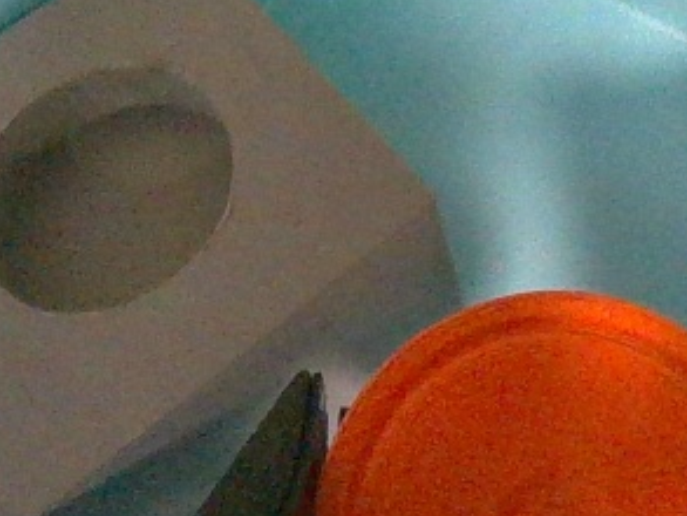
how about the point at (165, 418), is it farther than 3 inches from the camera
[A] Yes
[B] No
A
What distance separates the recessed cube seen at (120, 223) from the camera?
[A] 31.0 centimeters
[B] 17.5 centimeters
B
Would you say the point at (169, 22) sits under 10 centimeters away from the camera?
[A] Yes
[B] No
B
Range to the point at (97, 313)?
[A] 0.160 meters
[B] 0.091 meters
A
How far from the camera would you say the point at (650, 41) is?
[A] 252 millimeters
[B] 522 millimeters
A
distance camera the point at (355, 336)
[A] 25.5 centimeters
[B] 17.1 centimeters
B
